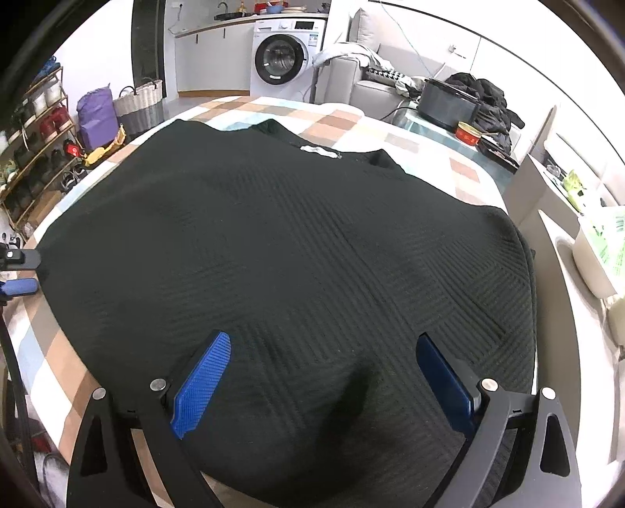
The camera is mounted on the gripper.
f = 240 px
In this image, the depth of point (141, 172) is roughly 256 millimetres.
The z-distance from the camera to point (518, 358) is 137 millimetres.
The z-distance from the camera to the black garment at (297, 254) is 193 millimetres.
